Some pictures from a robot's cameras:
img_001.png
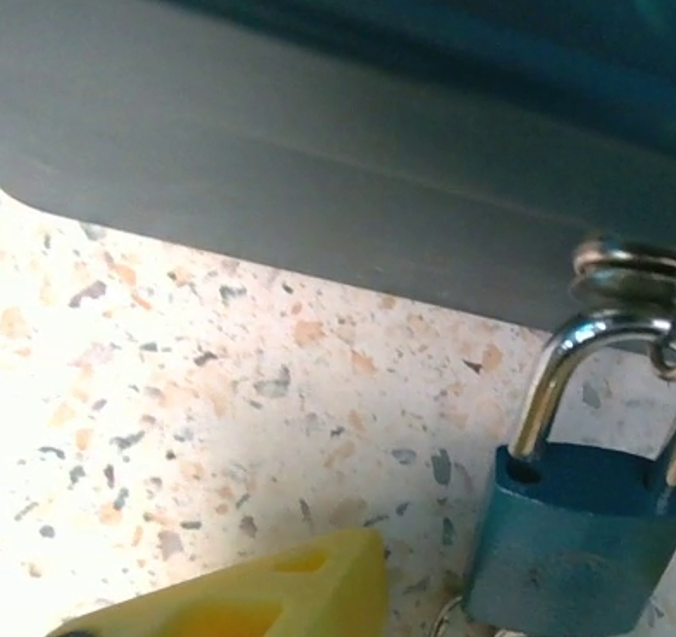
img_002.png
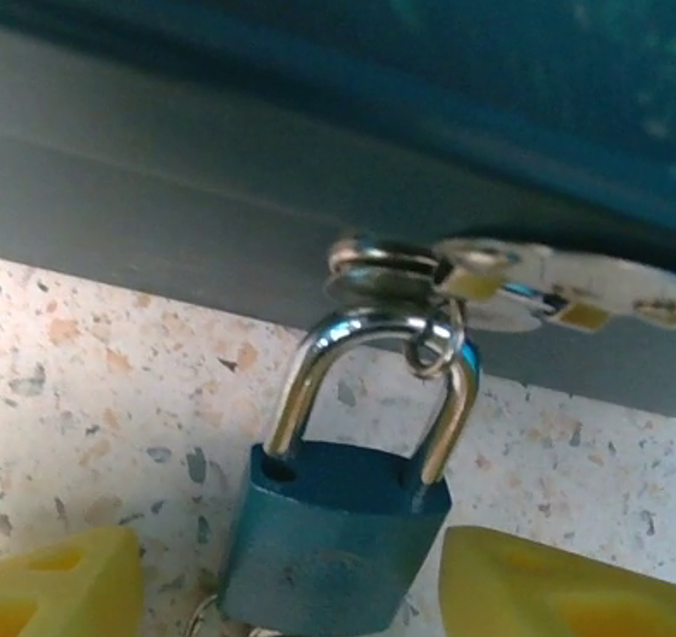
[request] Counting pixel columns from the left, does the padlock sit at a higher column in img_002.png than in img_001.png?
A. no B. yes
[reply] A
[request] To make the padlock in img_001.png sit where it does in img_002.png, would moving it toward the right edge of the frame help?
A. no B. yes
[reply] A
